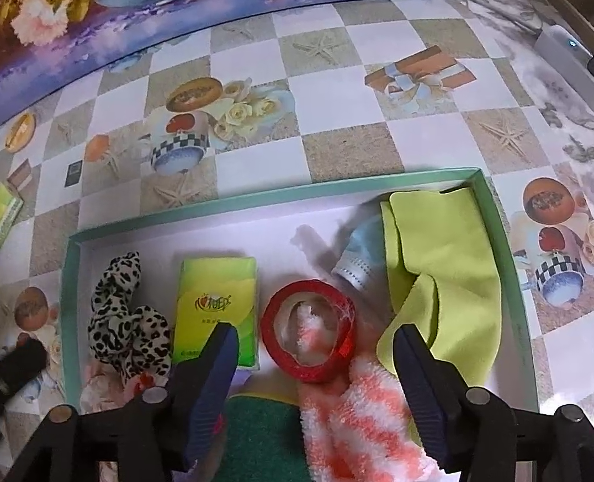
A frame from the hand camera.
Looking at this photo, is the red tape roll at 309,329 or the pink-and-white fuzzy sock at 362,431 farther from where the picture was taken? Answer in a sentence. Between the red tape roll at 309,329 and the pink-and-white fuzzy sock at 362,431, the one lying at greater depth is the red tape roll.
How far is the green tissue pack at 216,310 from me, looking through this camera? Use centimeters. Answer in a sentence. The depth of the green tissue pack at 216,310 is 17.8 cm.
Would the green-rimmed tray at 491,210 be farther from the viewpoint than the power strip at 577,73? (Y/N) N
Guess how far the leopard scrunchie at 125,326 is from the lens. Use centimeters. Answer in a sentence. The distance between the camera and the leopard scrunchie at 125,326 comes out to 16.5 cm.
